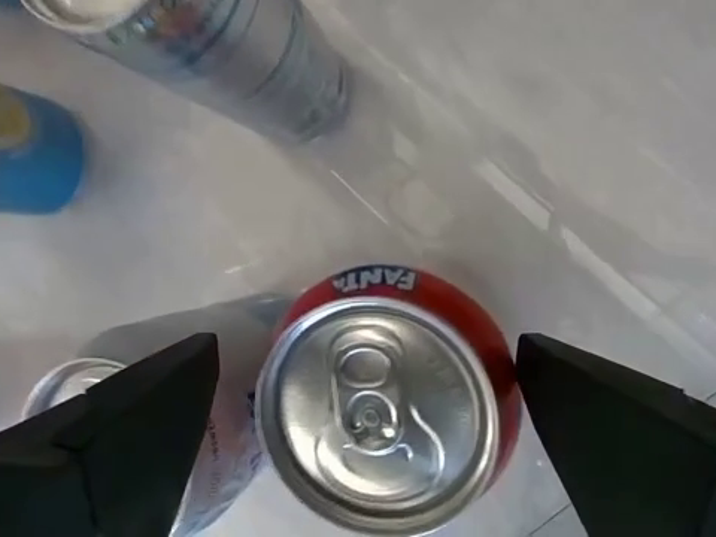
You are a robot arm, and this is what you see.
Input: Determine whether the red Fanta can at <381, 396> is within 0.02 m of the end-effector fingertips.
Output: Yes
